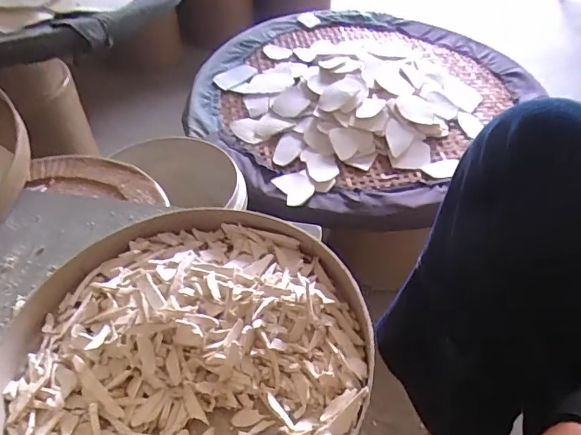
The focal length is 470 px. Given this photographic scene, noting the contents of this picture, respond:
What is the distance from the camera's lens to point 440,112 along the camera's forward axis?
0.986 meters

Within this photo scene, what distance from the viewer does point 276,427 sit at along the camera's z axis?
1.220ft

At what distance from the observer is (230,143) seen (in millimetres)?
1030

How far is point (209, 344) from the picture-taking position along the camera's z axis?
391 mm

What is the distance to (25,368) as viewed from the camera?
0.410 m

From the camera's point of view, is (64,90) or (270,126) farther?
(64,90)

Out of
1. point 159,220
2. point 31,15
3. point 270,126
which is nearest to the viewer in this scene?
point 159,220

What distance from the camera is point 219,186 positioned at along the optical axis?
3.254 ft

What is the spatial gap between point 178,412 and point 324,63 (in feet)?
2.880

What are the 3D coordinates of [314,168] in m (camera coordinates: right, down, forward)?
(0.049, -0.100, 0.962)

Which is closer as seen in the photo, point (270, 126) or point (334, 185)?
point (334, 185)

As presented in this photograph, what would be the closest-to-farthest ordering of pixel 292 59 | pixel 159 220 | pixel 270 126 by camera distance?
1. pixel 159 220
2. pixel 270 126
3. pixel 292 59

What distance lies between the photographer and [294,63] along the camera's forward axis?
1.144m

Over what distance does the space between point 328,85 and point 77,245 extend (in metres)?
0.673

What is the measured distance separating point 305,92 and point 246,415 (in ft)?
2.624

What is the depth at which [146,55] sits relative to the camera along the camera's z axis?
1461mm

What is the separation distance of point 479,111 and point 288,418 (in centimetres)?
87.0

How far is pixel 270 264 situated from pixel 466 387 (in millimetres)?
228

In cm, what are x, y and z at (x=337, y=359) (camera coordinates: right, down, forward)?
(4.0, 12.0, 39.6)

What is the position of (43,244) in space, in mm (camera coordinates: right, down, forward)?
(-268, 30, 522)

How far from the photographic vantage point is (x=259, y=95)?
3.552ft

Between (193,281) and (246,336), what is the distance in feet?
0.273
